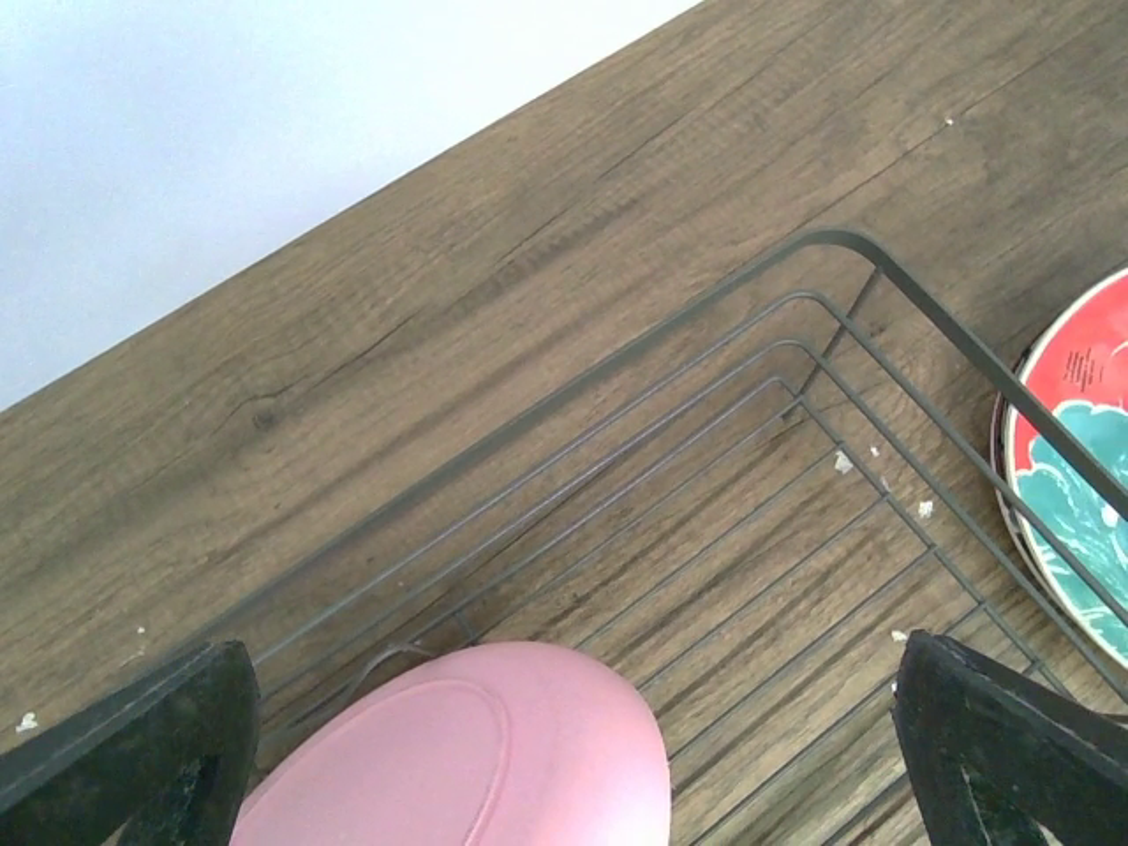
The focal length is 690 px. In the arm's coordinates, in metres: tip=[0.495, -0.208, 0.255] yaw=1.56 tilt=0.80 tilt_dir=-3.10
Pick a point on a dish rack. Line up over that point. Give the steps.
Dish rack: pixel (730, 512)
Where the gripper would land: (599, 687)
Error right in the image ≈ 0.063 m
Error up in the image ≈ 0.082 m
Image right, in the arm's axes = (cos(yaw), sin(yaw)) = (cos(1.56), sin(1.56)) = (0.011, 1.000)
Image up, in the arm's axes = (-sin(yaw), cos(yaw)) = (-1.000, 0.011)
Move = error right · image right + error up · image up = 0.063 · (0.011, 1.000) + 0.082 · (-1.000, 0.011) = (-0.081, 0.064) m
Target = tip + move = (0.495, -0.208) + (-0.081, 0.064) = (0.414, -0.144) m
Length of the move = √((-0.081)² + 0.064²) = 0.103 m
Lined up before moving (within 0.02 m)? 0.103 ≥ 0.02, so no
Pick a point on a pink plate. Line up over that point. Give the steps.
Pink plate: pixel (519, 744)
Where the gripper would land: (599, 687)
Error right in the image ≈ -0.024 m
Error up in the image ≈ -0.015 m
Image right, in the arm's axes = (cos(yaw), sin(yaw)) = (cos(1.56), sin(1.56)) = (0.011, 1.000)
Image up, in the arm's axes = (-sin(yaw), cos(yaw)) = (-1.000, 0.011)
Move = error right · image right + error up · image up = -0.024 · (0.011, 1.000) + (-0.015) · (-1.000, 0.011) = (0.015, -0.024) m
Target = tip + move = (0.495, -0.208) + (0.015, -0.024) = (0.510, -0.232) m
Length of the move = √(0.015² + (-0.024)²) = 0.028 m
Lined up before moving (within 0.02 m)? 0.028 ≥ 0.02, so no
